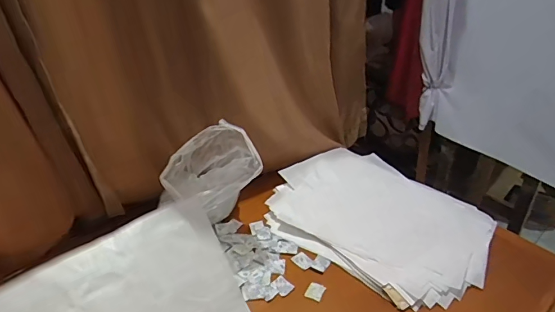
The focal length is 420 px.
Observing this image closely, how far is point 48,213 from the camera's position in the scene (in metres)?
0.788

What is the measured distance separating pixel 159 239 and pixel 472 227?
0.652 metres

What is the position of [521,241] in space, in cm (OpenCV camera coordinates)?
(47.3, 16.5, 78.5)

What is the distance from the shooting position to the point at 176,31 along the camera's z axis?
723mm

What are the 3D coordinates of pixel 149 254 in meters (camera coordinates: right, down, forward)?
(-0.104, 0.080, 0.345)

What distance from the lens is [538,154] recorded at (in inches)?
39.01

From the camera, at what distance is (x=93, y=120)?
30.92 inches

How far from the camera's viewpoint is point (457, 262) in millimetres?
736

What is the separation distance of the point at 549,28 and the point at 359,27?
452mm

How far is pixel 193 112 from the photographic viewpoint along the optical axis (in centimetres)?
82.8

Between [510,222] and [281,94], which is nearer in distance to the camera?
[281,94]

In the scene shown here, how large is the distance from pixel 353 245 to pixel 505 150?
21.47 inches

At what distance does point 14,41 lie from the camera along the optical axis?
1.937 feet

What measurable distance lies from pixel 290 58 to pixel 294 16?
88mm

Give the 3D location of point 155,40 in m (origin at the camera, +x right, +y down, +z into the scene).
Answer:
(-0.208, -0.197, 0.741)

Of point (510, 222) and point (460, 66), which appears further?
point (510, 222)

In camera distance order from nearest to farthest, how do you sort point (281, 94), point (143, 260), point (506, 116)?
1. point (143, 260)
2. point (281, 94)
3. point (506, 116)

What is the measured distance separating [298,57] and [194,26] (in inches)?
10.83

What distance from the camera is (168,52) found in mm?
754

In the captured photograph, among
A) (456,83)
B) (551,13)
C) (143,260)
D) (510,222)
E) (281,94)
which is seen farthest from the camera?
(510,222)

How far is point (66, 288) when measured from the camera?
320 millimetres

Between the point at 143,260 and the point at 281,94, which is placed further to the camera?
the point at 281,94

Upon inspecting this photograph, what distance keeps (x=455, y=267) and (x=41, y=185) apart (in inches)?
29.07
